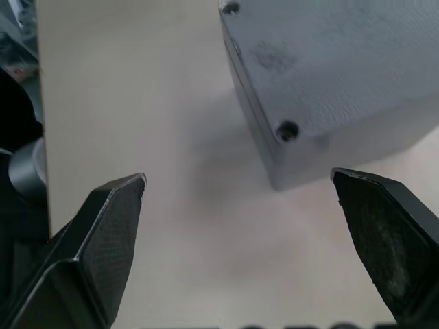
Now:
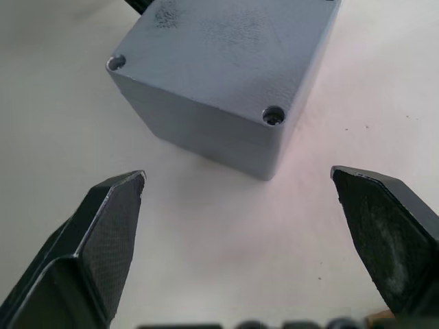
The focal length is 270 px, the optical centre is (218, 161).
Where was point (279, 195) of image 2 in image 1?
hidden
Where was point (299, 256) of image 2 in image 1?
hidden
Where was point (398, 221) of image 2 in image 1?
on the gripper
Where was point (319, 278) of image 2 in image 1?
hidden
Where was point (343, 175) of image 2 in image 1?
on the gripper
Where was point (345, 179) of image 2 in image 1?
on the gripper
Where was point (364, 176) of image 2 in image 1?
on the gripper
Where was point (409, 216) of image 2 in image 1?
on the gripper
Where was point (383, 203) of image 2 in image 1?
on the gripper
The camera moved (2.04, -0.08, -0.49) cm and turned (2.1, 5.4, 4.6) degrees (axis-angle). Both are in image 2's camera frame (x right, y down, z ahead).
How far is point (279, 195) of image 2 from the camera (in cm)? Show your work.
Same point in image 1: hidden, so can't triangulate
Estimated depth: about 14.8 cm
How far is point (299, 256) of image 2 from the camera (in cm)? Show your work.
Same point in image 1: hidden, so can't triangulate
Estimated depth: about 13.5 cm
